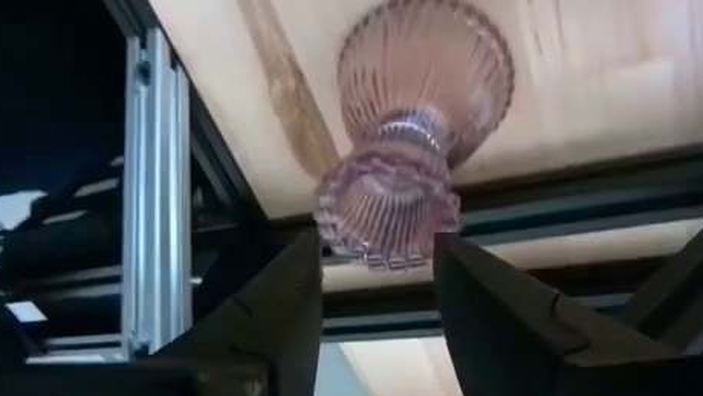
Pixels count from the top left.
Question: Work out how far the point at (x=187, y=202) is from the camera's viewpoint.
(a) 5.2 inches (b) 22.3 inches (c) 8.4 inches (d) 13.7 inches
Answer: c

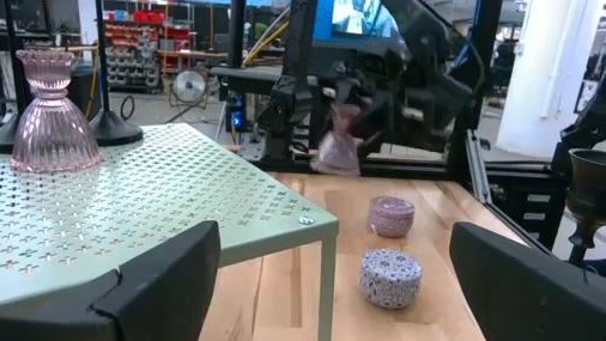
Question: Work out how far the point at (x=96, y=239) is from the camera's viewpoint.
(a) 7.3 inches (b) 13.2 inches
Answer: a

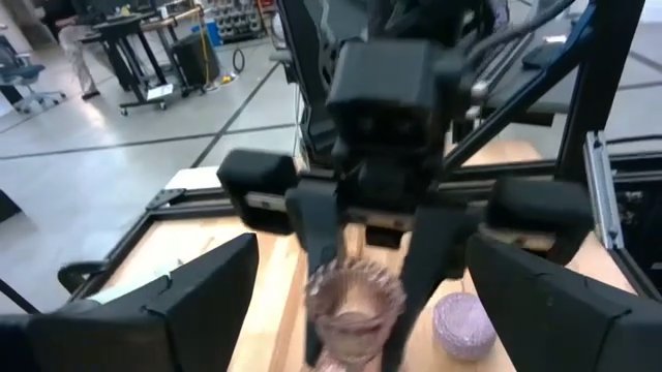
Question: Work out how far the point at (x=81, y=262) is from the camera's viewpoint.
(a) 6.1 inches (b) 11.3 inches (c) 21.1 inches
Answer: c

